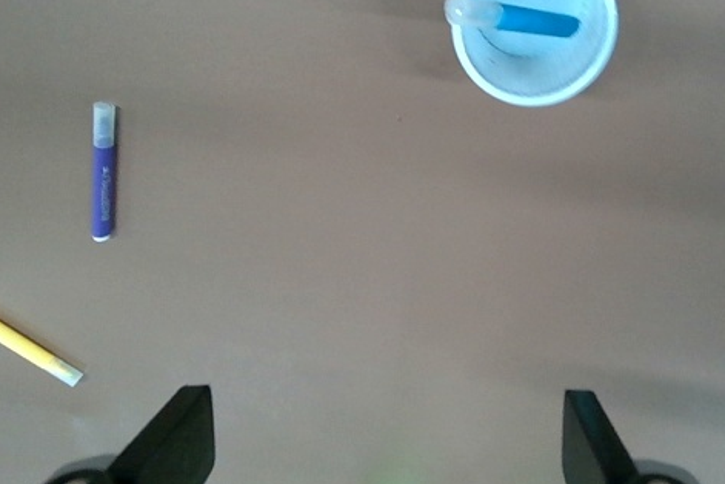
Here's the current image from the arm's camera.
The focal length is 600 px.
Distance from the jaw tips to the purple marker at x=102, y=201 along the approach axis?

13.9 inches

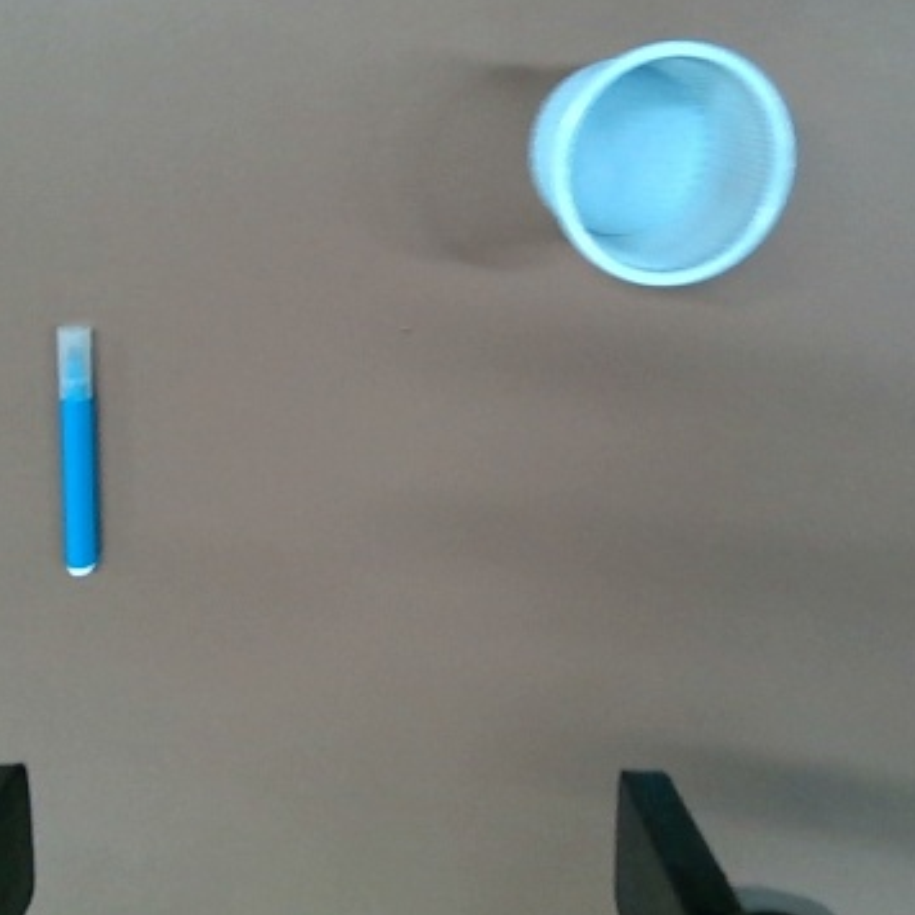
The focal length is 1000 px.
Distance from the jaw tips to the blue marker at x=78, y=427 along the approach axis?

13.3 inches

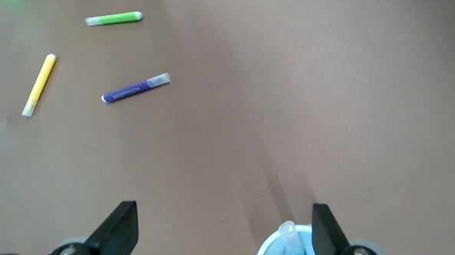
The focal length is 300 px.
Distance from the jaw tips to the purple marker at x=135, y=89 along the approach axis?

13.4 inches

